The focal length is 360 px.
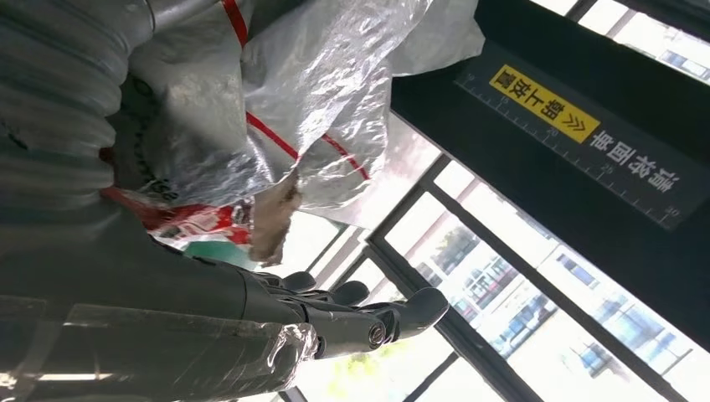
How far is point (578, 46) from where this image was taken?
0.271 meters

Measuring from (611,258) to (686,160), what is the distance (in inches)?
3.12

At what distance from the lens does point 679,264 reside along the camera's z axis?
23.5cm

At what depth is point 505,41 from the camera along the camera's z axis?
29.6 centimetres

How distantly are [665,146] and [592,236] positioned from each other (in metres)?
0.076

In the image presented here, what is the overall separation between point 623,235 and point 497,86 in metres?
0.146

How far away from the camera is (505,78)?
294 millimetres

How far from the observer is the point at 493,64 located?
11.77 inches

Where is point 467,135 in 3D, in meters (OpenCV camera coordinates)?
(0.096, -0.059, 0.305)

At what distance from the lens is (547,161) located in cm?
27.5

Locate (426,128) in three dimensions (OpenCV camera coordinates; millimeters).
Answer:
(65, -69, 323)

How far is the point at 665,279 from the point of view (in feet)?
0.780

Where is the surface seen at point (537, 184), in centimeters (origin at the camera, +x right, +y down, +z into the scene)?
(14.1, -1.6, 27.7)

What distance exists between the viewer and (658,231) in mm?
241

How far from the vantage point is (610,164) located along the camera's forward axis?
256mm

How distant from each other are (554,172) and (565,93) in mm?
61

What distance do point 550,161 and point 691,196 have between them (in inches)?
3.41

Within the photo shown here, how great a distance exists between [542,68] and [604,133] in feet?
0.224
